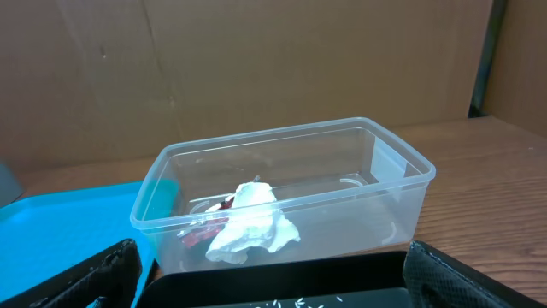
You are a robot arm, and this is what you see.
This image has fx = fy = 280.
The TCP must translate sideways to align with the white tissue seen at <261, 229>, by 1.1 centimetres to the left.
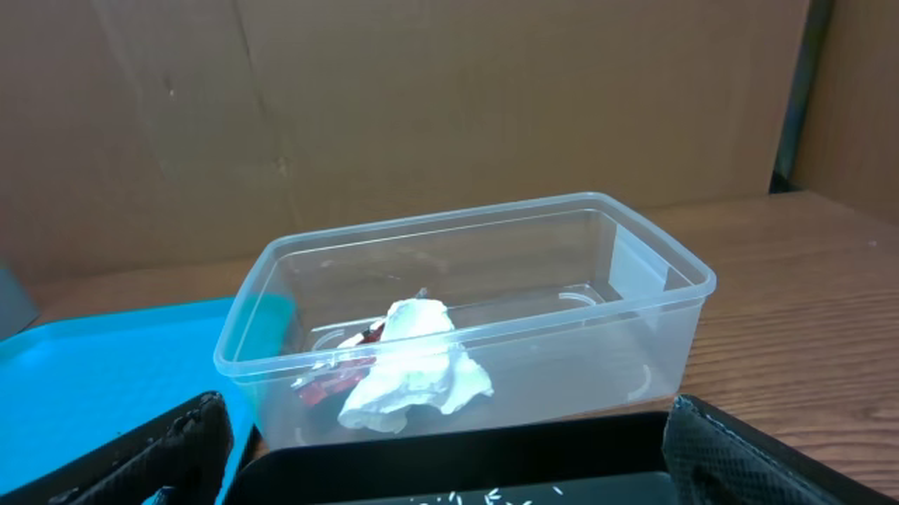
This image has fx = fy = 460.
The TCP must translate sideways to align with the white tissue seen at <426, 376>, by 1.3 centimetres to the left.
